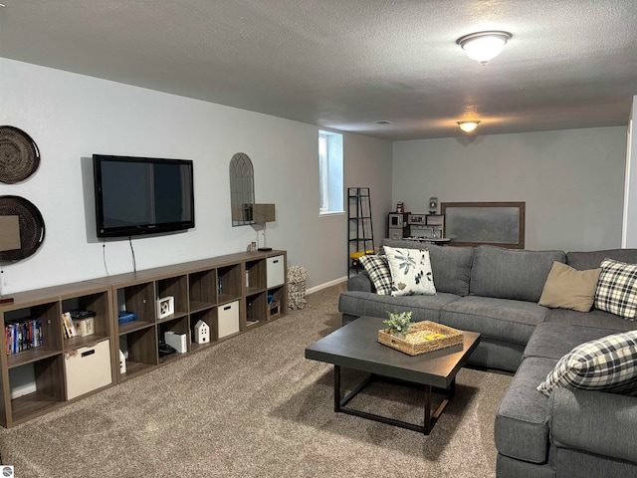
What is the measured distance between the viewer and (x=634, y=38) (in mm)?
2756

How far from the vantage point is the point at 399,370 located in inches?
102

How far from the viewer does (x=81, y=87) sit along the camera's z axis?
351cm

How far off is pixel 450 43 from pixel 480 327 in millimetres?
2038

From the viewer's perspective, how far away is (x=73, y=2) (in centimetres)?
217

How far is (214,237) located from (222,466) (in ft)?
9.01

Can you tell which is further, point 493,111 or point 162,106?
point 493,111

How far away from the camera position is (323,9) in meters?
2.27

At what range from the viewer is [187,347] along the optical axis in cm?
408

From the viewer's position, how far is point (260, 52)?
9.62 feet

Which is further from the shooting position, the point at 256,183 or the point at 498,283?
the point at 256,183

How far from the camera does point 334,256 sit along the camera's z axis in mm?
6988

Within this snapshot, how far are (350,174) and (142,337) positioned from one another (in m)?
4.34

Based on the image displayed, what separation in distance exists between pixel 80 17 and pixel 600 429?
2973mm

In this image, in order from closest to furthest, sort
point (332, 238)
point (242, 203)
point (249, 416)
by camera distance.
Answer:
point (249, 416) → point (242, 203) → point (332, 238)

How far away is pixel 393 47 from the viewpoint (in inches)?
113

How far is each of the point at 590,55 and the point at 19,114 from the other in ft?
12.6

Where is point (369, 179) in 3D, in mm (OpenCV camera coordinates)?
(865, -999, 7891)

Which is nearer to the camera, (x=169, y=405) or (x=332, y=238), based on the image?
(x=169, y=405)

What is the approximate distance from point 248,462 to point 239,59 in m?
2.44

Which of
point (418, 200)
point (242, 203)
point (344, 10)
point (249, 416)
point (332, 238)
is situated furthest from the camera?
point (418, 200)

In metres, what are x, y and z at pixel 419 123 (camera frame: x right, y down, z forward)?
(1.37, -1.56, 6.36)

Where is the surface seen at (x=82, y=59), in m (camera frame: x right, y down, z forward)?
(-1.56, -1.19, 3.10)
